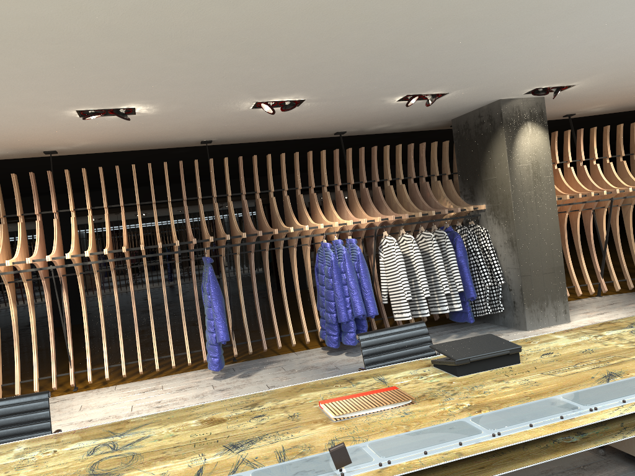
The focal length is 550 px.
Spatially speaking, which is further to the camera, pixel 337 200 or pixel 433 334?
pixel 337 200

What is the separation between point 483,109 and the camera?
6865mm

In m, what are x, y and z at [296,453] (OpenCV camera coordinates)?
(-0.07, 0.79, 1.92)

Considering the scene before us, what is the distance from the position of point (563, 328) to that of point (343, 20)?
4.79 meters

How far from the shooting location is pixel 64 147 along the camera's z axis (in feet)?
20.8

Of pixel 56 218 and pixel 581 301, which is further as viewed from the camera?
pixel 581 301

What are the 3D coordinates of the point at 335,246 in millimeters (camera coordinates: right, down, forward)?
(210, 211, 6524)

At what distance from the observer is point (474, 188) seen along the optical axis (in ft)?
23.8

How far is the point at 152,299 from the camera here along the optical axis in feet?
42.9

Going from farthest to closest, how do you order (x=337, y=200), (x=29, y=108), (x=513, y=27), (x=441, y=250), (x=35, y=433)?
1. (x=337, y=200)
2. (x=441, y=250)
3. (x=29, y=108)
4. (x=513, y=27)
5. (x=35, y=433)

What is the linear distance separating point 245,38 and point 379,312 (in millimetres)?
6401

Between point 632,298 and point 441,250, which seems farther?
point 632,298

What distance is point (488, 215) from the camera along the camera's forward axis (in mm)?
7019

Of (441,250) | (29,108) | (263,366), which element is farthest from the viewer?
(441,250)

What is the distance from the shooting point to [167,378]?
20.7 ft

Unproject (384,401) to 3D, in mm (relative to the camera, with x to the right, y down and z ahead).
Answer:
(277, 722, 2289)

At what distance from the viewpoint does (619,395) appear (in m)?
2.10

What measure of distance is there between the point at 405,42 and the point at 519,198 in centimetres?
329

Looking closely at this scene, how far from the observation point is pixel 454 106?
21.8 ft

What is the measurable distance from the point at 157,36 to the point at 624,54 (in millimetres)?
4202

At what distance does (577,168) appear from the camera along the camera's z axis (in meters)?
8.35

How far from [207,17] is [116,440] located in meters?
2.24

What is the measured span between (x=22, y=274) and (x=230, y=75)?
11.5ft
